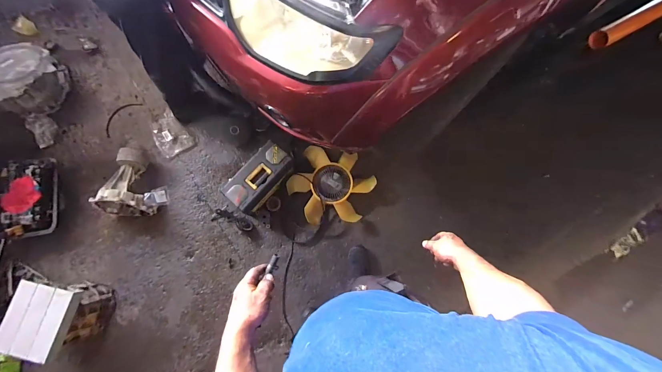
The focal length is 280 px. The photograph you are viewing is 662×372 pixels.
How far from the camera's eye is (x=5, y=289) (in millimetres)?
1396

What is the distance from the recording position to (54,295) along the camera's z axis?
115.3cm

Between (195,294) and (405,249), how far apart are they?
1.29 meters

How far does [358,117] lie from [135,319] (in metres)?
1.60

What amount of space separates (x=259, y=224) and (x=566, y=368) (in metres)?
1.37

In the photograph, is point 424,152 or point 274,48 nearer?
point 274,48

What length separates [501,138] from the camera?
170.1cm

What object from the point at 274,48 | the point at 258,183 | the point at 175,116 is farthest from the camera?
the point at 175,116

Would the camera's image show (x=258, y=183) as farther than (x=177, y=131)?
No

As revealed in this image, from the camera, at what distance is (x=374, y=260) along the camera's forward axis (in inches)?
62.97

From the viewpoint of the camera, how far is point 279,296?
55.97 inches

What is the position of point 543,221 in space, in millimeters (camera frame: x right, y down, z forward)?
(1212, 204, 1607)

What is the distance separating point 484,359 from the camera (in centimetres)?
22.7

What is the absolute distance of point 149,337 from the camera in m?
1.55

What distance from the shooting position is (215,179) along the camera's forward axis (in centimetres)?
175.2

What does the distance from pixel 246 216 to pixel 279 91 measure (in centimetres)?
69.3

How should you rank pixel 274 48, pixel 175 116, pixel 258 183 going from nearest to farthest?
pixel 274 48, pixel 258 183, pixel 175 116

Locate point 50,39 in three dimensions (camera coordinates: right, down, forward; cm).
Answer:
(-165.7, -86.3, 166.1)

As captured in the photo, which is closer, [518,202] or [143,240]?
[143,240]

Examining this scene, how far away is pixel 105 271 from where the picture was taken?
1447 mm

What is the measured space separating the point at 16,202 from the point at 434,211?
6.802 feet

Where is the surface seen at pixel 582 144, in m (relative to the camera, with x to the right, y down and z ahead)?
(1.394, -0.231, 1.557)

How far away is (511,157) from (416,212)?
0.71 m
